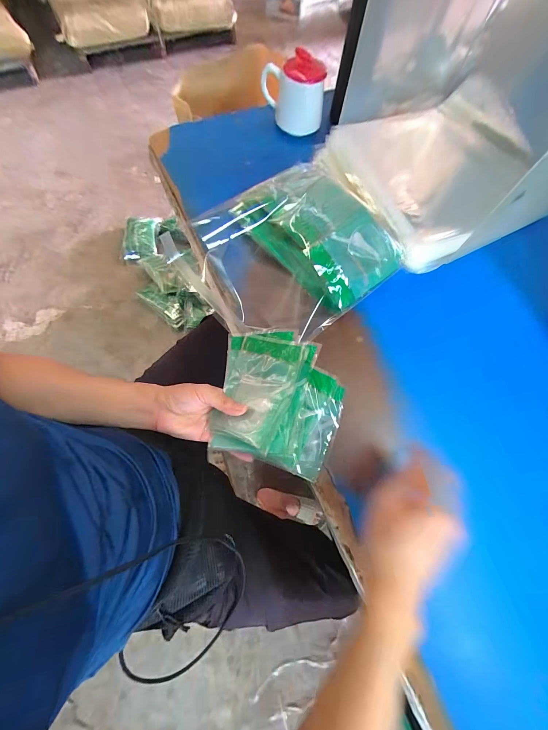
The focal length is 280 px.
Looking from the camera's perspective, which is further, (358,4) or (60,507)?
(358,4)

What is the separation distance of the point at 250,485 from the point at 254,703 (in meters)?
0.587

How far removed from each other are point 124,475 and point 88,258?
1491mm

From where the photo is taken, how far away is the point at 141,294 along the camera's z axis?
4.248 ft

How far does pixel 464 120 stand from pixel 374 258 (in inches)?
17.49

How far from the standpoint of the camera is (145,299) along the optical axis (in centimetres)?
128.7

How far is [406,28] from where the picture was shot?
492mm

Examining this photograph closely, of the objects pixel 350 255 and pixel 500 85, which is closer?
pixel 350 255

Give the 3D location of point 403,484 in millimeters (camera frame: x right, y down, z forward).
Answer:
(130, 120, 284)

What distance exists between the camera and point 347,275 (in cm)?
42.5

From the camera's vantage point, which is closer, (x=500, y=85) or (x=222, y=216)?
(x=222, y=216)

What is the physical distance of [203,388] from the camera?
0.375 metres

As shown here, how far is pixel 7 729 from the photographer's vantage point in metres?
0.173

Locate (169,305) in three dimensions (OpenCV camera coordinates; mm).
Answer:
(-457, -261, 1239)

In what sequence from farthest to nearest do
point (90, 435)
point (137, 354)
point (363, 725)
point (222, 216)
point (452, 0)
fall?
1. point (137, 354)
2. point (452, 0)
3. point (222, 216)
4. point (90, 435)
5. point (363, 725)

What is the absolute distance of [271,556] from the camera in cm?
50.8

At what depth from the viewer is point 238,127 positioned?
23.73 inches

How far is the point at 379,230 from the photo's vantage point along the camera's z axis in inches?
17.50

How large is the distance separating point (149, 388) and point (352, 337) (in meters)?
0.305

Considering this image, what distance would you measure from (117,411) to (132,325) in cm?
102.6

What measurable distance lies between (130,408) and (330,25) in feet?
9.260

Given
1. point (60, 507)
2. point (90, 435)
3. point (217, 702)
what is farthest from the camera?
point (217, 702)

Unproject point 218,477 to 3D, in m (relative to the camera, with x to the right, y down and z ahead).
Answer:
(-0.103, 0.210, 0.529)
